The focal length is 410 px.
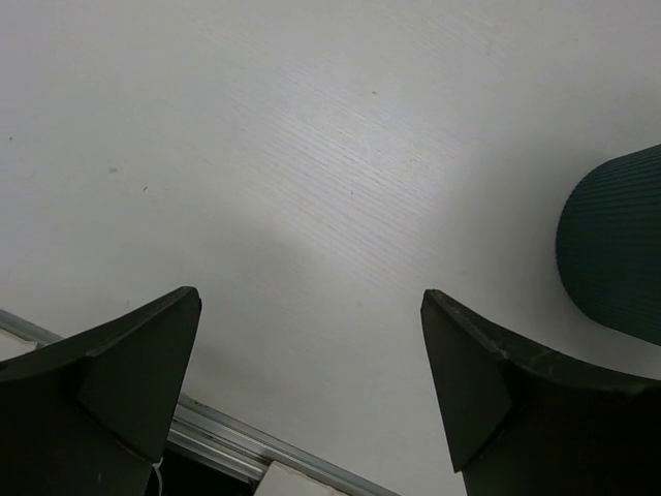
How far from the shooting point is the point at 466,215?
350mm

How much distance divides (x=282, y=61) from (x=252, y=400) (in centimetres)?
27.7

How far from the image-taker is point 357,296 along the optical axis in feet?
1.121

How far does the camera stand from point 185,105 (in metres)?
0.316

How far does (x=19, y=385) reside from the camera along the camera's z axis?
6.3 cm

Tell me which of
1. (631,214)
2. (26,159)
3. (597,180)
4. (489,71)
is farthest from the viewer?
(489,71)

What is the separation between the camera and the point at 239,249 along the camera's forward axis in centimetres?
32.7

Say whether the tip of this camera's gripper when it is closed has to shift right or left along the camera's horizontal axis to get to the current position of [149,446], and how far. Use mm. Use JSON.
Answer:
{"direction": "left", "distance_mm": 42}

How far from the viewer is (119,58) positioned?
308 mm

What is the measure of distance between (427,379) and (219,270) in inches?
7.93

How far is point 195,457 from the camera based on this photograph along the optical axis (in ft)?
1.085

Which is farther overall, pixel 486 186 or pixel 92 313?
pixel 486 186

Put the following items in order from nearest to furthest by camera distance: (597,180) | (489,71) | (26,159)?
(26,159), (597,180), (489,71)

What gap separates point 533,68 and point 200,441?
427 millimetres

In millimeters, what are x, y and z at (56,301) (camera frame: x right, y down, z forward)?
(-207, 38, 311)

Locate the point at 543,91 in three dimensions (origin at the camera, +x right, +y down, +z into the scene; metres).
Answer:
(0.195, -0.142, 0.354)

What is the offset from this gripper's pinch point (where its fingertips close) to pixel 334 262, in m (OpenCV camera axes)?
(0.015, -0.008, 0.188)

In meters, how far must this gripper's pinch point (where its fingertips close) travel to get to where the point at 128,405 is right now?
0.070

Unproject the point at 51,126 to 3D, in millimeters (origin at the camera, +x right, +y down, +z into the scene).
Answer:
(-206, -95, 304)

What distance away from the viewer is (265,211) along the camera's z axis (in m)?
0.328

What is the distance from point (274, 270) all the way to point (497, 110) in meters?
0.236

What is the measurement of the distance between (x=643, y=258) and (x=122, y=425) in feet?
1.026

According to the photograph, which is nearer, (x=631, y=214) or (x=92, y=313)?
(x=631, y=214)

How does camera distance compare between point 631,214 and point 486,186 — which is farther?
point 486,186

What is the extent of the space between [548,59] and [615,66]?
65 millimetres

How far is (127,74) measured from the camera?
0.309 metres

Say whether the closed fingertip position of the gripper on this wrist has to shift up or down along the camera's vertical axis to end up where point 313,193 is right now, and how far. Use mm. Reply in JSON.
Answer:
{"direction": "up", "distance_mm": 64}
